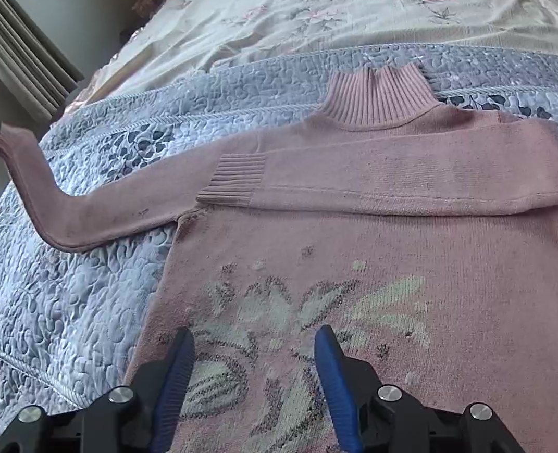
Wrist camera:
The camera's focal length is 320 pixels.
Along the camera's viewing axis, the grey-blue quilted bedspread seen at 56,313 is 351 mm out.
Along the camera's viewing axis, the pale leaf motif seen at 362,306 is 262 mm out.
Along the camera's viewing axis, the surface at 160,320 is 295 mm out.
